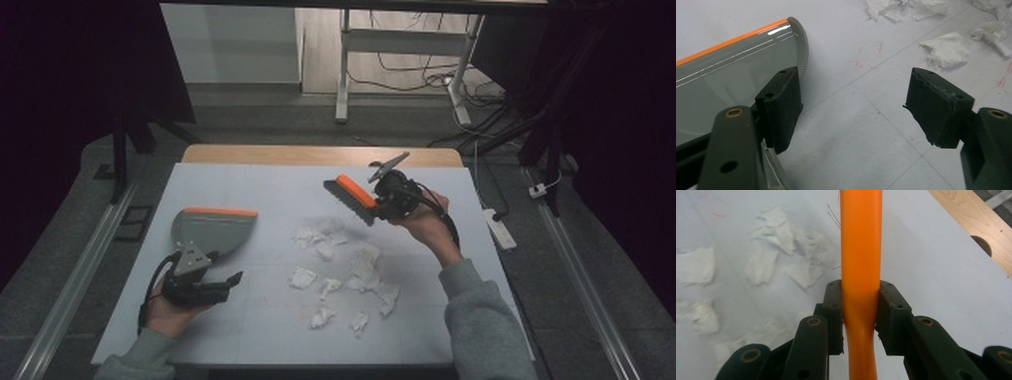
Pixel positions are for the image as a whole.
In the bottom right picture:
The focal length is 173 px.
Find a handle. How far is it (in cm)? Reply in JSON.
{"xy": [860, 249], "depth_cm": 8.8}
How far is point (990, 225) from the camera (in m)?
0.292
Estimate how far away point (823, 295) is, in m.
0.207
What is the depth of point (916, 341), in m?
0.064
